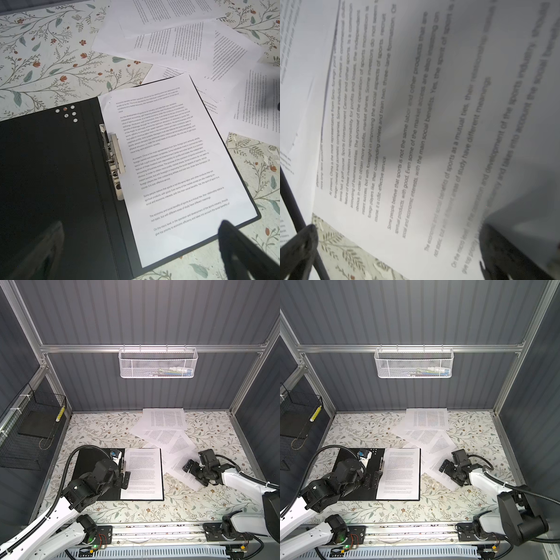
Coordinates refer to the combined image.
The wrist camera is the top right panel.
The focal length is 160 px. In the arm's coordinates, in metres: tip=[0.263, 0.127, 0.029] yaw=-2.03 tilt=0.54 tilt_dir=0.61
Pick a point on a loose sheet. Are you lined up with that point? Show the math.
Loose sheet: at (426, 125)
Where the gripper would land: (412, 211)
Offset right in the image ≈ 0.009 m
Offset up in the image ≈ 0.057 m
Image right, in the arm's axes = (cos(yaw), sin(yaw)) = (cos(-2.03), sin(-2.03)) = (-0.443, -0.896)
Image up, in the arm's axes = (-sin(yaw), cos(yaw)) = (0.896, -0.443)
Move = offset right × image right + offset up × image up = 0.009 × (-0.443, -0.896) + 0.057 × (0.896, -0.443) = (0.047, -0.033) m
Target = tip + move = (0.263, 0.127) + (0.047, -0.033) = (0.310, 0.094) m
Distance to move = √(0.047² + (-0.033)²) = 0.057 m
Lined up (within 0.02 m)? 0.057 ≥ 0.02, so no
